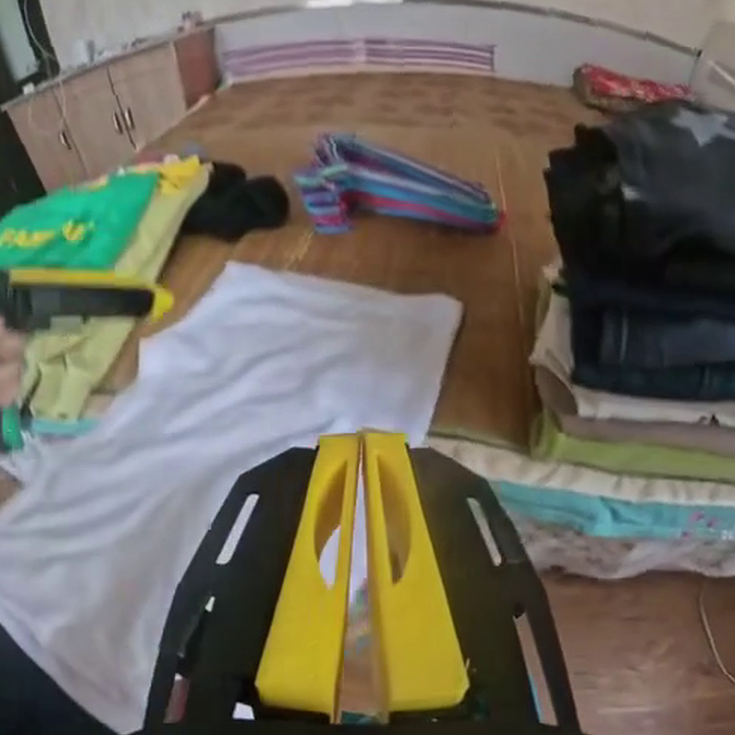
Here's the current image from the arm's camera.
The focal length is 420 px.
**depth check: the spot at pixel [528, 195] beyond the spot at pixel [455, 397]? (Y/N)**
Y

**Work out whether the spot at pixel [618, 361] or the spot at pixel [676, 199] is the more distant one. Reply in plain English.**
Comparing how far the spot at pixel [618, 361] and the spot at pixel [676, 199] are from the camera, the farther is the spot at pixel [618, 361].

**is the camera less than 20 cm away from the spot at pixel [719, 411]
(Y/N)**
N

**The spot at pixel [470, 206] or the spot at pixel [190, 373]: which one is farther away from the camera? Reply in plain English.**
Of the spot at pixel [470, 206] and the spot at pixel [190, 373], the one farther from the camera is the spot at pixel [470, 206].

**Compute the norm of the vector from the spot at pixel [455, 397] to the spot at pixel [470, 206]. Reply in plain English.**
From the spot at pixel [455, 397] to the spot at pixel [470, 206] it is 38.2 cm.

